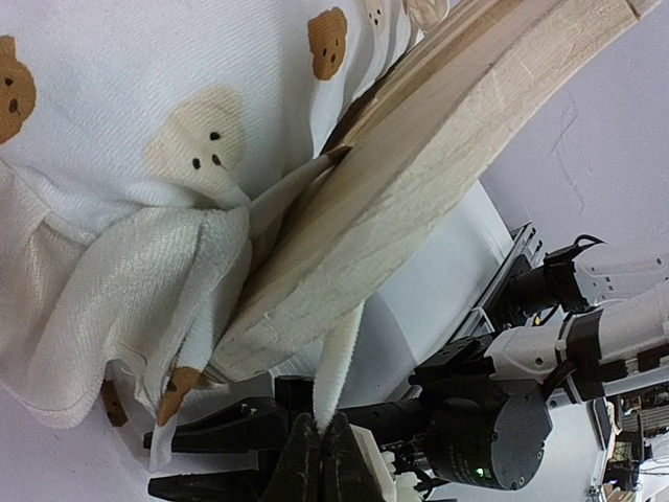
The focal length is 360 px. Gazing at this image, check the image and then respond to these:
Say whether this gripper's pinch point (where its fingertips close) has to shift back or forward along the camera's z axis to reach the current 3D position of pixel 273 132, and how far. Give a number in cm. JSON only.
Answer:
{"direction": "forward", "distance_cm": 3.5}

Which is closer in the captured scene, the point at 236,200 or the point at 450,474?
the point at 236,200

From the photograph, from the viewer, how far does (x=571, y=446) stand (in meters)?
0.445

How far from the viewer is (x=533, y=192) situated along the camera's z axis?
56.9 centimetres

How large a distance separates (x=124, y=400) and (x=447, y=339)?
32.6 cm

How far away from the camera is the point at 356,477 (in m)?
0.062

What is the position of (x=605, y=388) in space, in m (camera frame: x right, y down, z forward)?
(0.174, 0.089, 0.162)

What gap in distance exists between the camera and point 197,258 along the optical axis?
0.105m

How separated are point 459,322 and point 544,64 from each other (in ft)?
1.245

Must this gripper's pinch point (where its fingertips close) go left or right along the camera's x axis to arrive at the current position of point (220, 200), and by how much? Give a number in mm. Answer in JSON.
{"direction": "left", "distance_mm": 32}

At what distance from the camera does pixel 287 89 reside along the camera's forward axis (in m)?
0.124

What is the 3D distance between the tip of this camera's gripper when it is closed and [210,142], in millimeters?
93

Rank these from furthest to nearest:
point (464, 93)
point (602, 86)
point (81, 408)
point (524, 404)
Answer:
point (602, 86)
point (524, 404)
point (81, 408)
point (464, 93)

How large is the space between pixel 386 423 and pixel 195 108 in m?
0.199

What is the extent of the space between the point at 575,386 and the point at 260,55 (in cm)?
24.8

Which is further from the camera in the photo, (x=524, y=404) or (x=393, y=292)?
(x=393, y=292)

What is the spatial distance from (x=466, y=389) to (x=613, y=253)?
0.250 metres

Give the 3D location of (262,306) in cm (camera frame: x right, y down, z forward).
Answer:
(-1.7, 1.7, 9.5)

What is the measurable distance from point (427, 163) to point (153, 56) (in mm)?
79

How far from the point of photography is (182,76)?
91mm

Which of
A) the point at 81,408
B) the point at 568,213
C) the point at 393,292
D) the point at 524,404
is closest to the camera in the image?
the point at 81,408

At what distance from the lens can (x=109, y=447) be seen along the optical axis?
168 mm

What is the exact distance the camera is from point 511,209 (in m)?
0.610

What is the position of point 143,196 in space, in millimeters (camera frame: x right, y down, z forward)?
(-54, -15, 97)

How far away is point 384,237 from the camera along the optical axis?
7.8 cm

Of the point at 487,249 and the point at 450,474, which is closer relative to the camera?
the point at 450,474

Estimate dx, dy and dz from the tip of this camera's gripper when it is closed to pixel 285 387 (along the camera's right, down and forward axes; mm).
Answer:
(-23, 31, 107)
